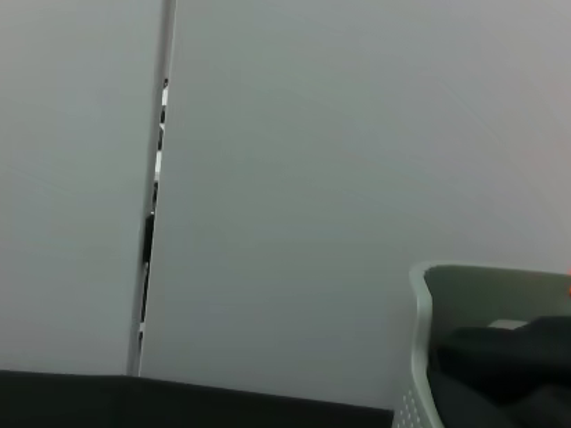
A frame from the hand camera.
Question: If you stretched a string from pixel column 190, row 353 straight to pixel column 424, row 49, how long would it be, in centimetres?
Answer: 31.3 centimetres.

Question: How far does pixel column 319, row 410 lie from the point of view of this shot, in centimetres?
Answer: 70.6 centimetres.

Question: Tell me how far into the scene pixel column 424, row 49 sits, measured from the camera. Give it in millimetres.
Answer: 633 millimetres.

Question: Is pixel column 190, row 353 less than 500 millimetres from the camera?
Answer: No.

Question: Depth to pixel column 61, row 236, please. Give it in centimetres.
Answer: 66.8 centimetres.

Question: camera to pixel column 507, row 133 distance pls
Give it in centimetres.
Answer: 65.9 centimetres.

